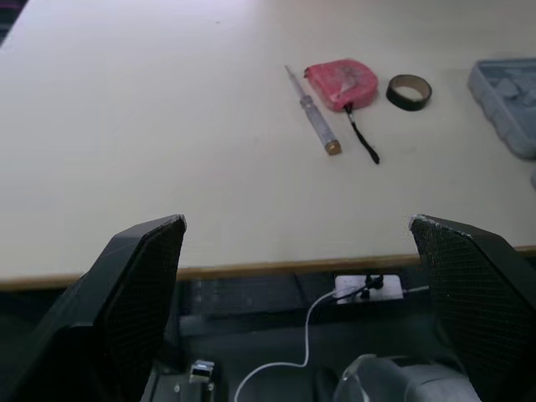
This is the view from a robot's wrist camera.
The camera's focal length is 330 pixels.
Question: 4.9 inches of clearance, enough for the tape measure @ [342, 84]? True or false?
Answer: True

Question: What distance is the tape measure @ [342, 84] from the camera at, in inches?
Answer: The depth is 12.2 inches.

